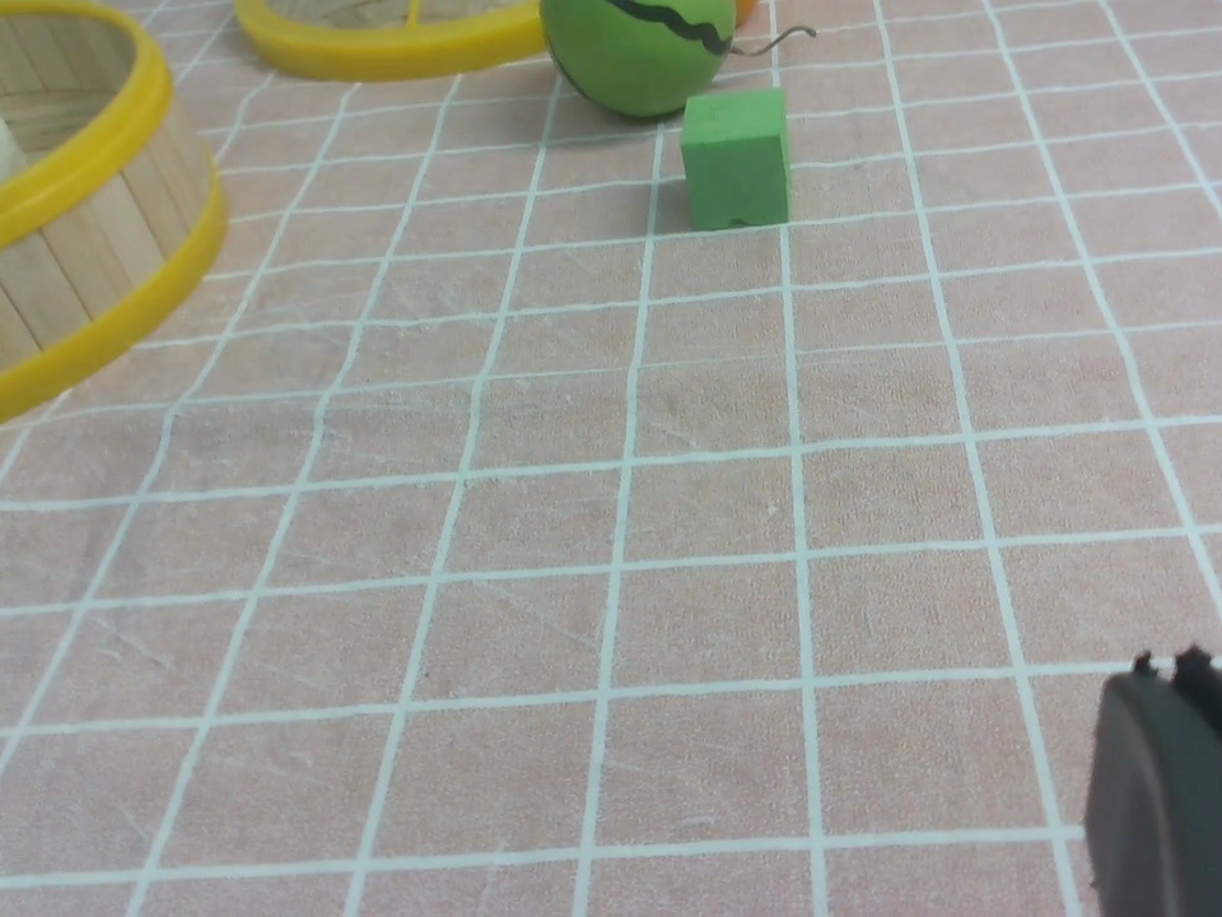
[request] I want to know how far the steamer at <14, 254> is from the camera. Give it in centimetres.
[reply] Its depth is about 35.9 cm.
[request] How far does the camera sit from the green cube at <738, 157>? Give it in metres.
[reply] The camera is 0.390 m from the green cube at <738, 157>.
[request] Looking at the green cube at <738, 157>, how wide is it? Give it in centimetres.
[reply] roughly 3.5 cm
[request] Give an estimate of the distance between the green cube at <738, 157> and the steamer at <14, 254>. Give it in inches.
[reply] I'd say 9.1 in.
